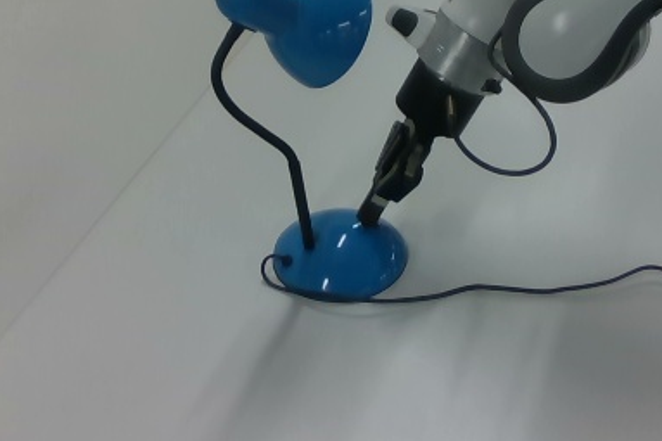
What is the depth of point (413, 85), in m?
0.994
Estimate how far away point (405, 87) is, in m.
1.005
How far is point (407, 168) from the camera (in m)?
0.993
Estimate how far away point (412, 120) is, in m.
0.995
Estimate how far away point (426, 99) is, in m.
0.985
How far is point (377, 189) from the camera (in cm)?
102.8
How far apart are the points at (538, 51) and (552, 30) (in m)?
0.020
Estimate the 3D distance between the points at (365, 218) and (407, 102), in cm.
13.5
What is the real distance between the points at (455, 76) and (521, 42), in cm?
12.4
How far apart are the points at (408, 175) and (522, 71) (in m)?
0.177
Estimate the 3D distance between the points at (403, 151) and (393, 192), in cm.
4.9
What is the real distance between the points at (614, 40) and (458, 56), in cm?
16.9
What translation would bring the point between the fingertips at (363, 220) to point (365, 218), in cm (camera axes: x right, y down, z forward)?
0.1, -0.2, -1.6
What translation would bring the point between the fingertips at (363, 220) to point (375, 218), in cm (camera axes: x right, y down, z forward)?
1.1, -0.3, -1.7
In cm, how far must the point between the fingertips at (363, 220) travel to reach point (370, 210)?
2.5
